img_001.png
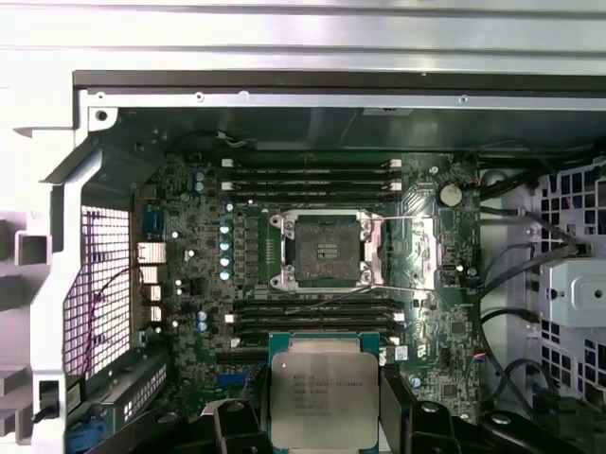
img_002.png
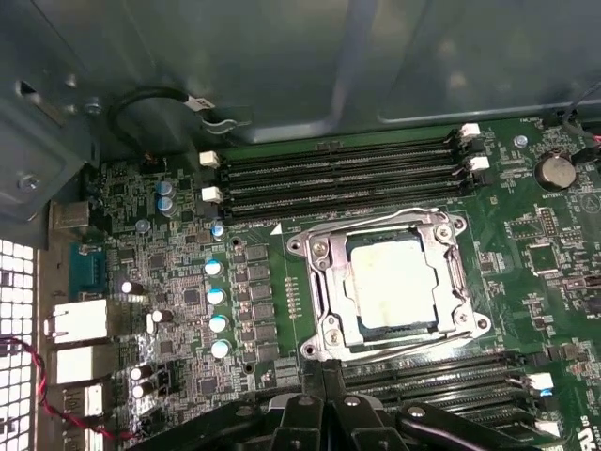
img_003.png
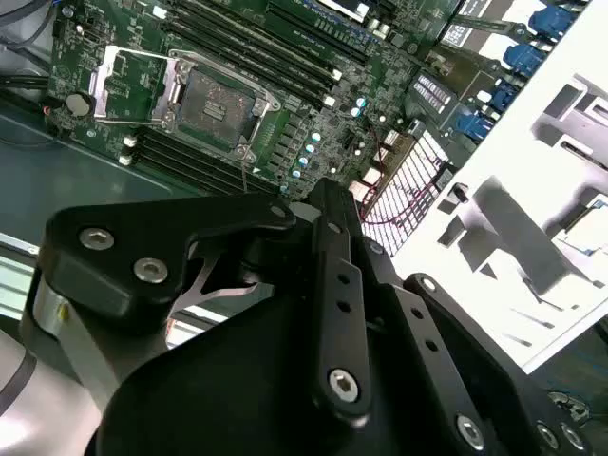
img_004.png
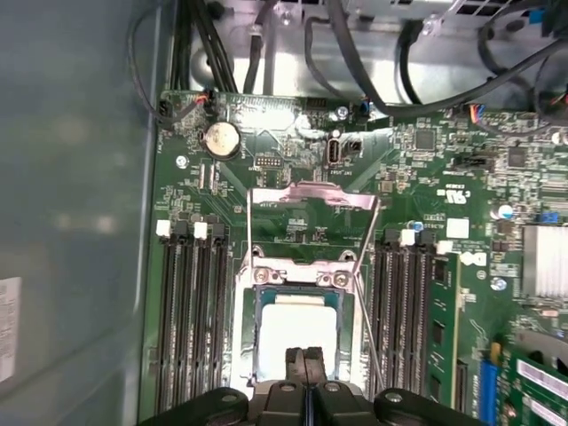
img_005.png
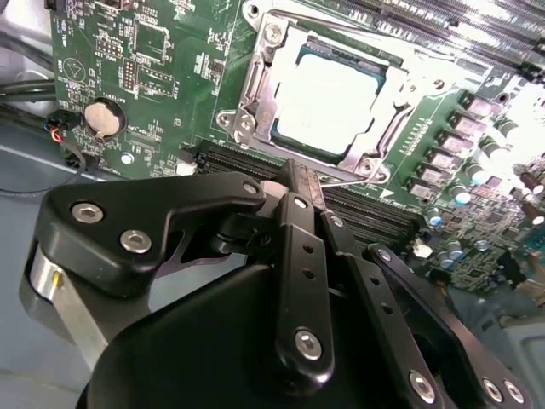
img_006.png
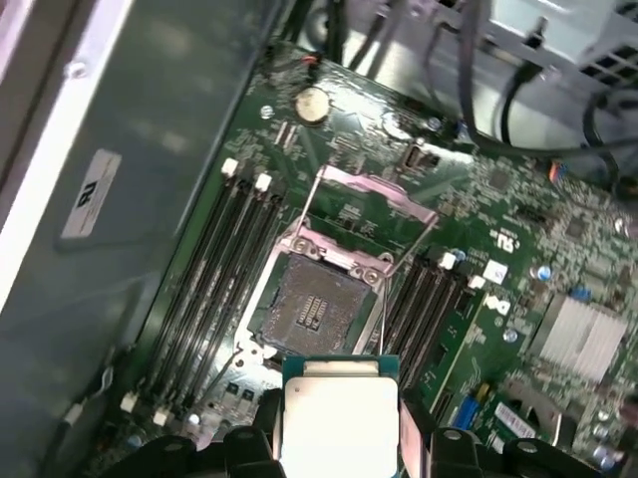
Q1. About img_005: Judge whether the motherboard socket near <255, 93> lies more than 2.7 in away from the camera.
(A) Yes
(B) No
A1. (A) Yes

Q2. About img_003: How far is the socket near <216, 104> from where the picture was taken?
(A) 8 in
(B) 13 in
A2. (B) 13 in

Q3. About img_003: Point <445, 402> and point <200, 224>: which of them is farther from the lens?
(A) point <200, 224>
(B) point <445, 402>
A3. (A) point <200, 224>

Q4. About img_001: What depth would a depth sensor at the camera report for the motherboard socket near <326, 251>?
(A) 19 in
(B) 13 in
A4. (B) 13 in

